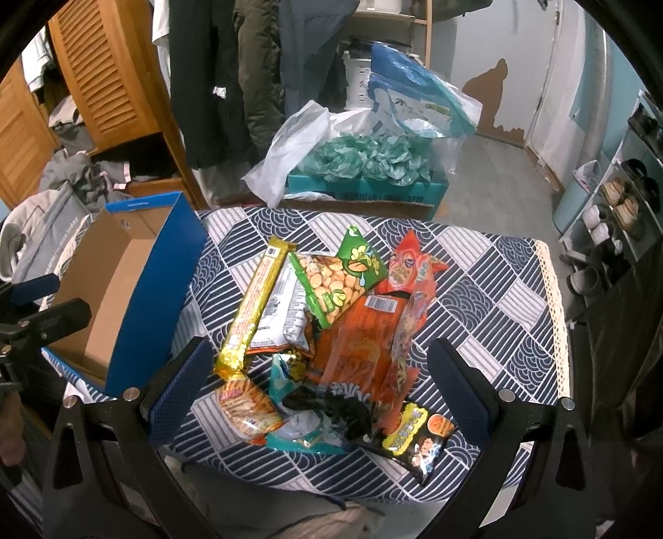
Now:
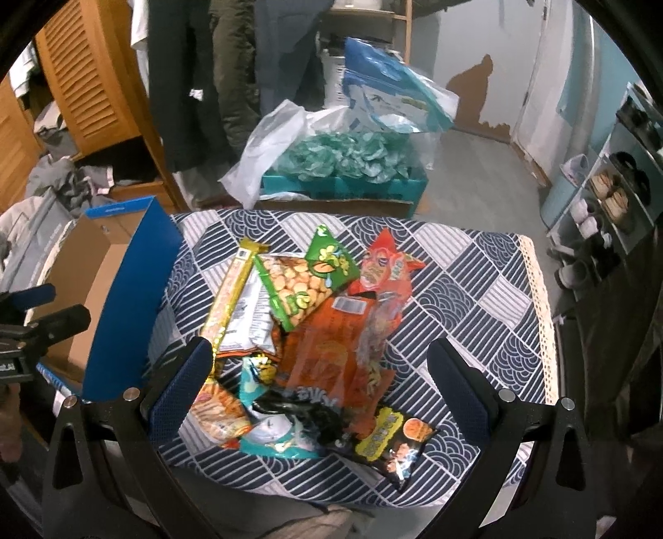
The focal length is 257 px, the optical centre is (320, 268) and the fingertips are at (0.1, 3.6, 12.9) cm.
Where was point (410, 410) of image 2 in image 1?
[433, 406]
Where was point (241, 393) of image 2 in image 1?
[271, 389]
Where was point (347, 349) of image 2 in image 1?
[379, 346]
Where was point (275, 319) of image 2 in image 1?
[309, 316]
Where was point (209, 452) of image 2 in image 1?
[234, 448]
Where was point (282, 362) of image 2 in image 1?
[316, 359]
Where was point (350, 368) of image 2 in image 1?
[382, 365]
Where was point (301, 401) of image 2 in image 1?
[335, 396]
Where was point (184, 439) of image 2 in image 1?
[209, 435]
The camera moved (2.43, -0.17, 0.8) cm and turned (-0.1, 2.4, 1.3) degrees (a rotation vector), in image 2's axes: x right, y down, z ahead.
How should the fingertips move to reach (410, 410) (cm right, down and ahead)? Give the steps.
Match in image 1: (433, 406)
Lens distortion: too large to triangulate
Depth ≈ 26.3 cm
Right of the camera ≈ 10.9 cm
Down from the camera ≈ 17.2 cm
Offset = (right, down, depth) − fingertips = (10.9, 17.2, 26.3) − (0.1, 3.6, 12.9) = (10.8, 13.6, 13.4) cm
Would closing now pinch that exact spot? no
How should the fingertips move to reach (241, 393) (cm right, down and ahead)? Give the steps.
Match in image 1: (271, 389)
Lens distortion: too large to triangulate
Depth ≈ 25.2 cm
Right of the camera ≈ -8.8 cm
Down from the camera ≈ 13.9 cm
Offset = (right, down, depth) − fingertips = (-8.8, 13.9, 25.2) − (0.1, 3.6, 12.9) = (-8.9, 10.3, 12.3) cm
Would closing now pinch that exact spot? no
